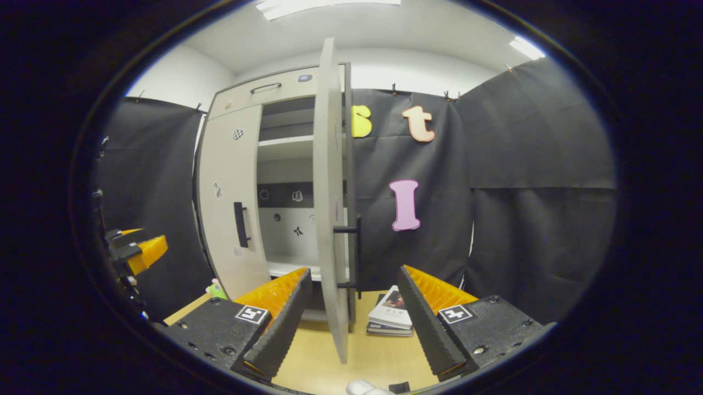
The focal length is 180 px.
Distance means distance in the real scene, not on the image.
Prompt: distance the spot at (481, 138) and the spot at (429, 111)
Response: around 37.0 cm

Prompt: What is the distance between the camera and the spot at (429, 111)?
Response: around 88.2 cm

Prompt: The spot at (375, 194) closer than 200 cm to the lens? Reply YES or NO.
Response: YES

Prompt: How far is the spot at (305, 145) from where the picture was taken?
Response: around 44.9 cm

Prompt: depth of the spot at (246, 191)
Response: around 40.7 cm

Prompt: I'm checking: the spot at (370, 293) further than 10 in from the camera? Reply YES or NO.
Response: YES

